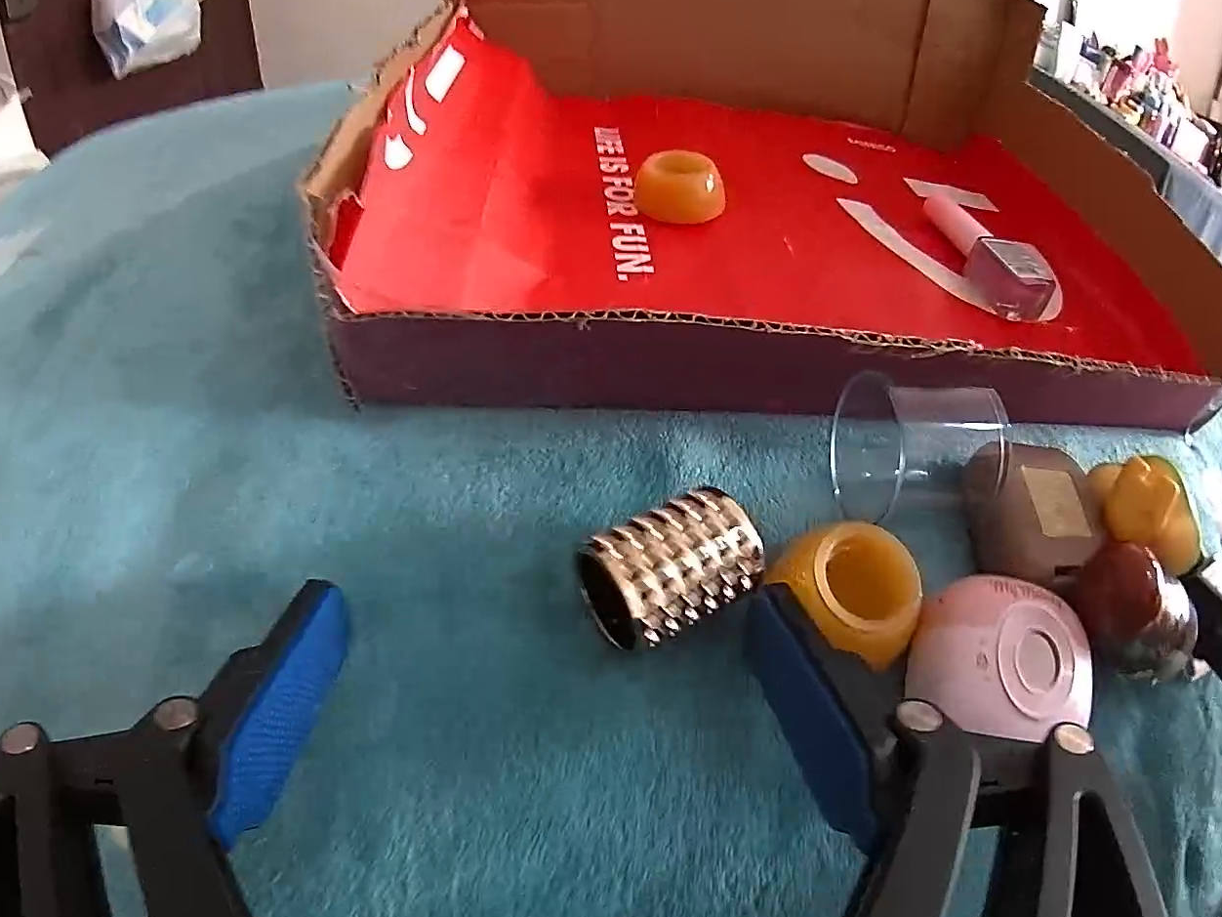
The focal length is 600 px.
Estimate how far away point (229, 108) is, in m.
0.35
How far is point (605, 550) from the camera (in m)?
0.11
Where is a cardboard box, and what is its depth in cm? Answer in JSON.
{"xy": [745, 374], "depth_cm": 13.6}
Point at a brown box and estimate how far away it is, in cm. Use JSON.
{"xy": [1033, 506], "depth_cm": 11.7}
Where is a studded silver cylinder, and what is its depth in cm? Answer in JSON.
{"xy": [672, 584], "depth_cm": 10.6}
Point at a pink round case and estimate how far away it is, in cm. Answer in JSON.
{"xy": [1003, 667], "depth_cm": 8.7}
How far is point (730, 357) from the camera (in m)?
0.13
